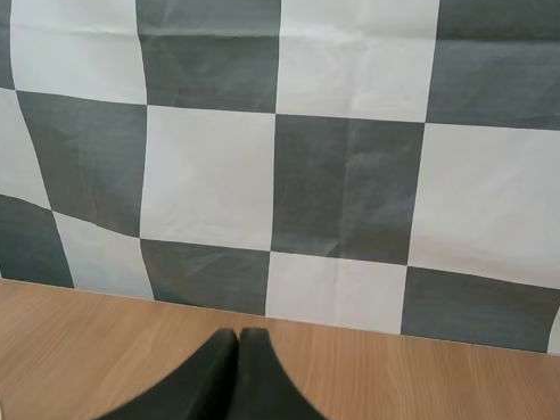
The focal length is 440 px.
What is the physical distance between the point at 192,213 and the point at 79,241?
18.7cm

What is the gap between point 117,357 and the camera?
1.497ft

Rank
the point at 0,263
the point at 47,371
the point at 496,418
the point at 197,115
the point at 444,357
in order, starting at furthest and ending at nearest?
1. the point at 0,263
2. the point at 197,115
3. the point at 444,357
4. the point at 47,371
5. the point at 496,418

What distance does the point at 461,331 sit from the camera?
48.7cm

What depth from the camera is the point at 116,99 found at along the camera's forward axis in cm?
52.4

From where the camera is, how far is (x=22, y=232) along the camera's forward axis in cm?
65.4

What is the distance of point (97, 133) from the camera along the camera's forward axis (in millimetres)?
538

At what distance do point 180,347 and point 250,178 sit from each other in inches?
7.99

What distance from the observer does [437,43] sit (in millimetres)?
425

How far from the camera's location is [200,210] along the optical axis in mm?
530

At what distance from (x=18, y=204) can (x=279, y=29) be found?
0.44m

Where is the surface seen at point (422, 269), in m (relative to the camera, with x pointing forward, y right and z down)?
(0.483, 0.158, 0.066)

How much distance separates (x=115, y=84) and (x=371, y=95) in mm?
294

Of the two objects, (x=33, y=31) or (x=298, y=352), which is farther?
(x=33, y=31)

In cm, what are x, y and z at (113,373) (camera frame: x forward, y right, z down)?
(43.3, -16.5, 16.3)

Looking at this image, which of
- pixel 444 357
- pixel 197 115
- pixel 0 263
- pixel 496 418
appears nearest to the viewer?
pixel 496 418

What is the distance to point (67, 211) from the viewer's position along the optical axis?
0.59 meters

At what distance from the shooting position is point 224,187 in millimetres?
518

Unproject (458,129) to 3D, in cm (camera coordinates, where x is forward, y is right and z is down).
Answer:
(43.8, 17.8, -8.1)

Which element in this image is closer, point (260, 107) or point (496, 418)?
point (496, 418)

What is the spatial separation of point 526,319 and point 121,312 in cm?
46.2

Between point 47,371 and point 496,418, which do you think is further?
point 47,371

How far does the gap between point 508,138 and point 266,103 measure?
0.25 metres
